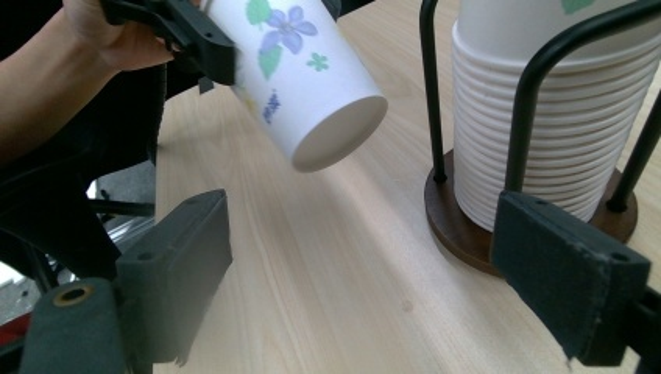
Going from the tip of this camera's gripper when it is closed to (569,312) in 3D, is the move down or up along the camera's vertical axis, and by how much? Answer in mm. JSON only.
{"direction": "down", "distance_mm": 19}

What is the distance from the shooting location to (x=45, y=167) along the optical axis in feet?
1.164

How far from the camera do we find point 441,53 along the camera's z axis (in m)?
0.341

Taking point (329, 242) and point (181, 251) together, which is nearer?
point (181, 251)

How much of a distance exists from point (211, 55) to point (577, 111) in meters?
0.146

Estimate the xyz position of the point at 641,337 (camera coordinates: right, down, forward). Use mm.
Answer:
(55, 27, 60)

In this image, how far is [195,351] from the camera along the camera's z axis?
200 millimetres

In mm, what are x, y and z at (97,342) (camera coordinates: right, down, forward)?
(-34, 23, 49)

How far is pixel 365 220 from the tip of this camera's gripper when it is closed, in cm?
11.9

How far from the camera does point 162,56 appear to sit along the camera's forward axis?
0.246 meters

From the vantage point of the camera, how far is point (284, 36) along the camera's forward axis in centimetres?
13.9

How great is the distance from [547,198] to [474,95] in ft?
0.197

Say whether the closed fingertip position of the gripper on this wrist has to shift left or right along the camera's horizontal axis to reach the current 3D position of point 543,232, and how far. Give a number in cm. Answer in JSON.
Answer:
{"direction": "right", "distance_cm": 3.8}

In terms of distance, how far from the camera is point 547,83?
116mm

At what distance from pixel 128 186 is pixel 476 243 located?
5.441 ft

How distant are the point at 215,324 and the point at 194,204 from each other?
151 mm

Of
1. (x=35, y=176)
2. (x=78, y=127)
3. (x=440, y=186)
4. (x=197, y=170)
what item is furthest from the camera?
(x=78, y=127)

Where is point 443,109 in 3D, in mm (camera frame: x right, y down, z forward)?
(95, -64, 282)

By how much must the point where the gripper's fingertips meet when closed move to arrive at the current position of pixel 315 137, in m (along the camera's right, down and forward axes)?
(-0.015, -0.027, 0.032)

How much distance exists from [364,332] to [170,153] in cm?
28.6

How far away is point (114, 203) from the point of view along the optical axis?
126.3 centimetres

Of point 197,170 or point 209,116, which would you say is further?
point 209,116

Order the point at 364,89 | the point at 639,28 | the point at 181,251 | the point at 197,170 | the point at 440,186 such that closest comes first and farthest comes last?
the point at 181,251 → the point at 639,28 → the point at 364,89 → the point at 440,186 → the point at 197,170

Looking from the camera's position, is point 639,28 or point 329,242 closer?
point 639,28

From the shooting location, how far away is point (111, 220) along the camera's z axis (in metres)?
1.397

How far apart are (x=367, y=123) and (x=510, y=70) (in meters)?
0.065

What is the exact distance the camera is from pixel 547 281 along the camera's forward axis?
7.4 cm
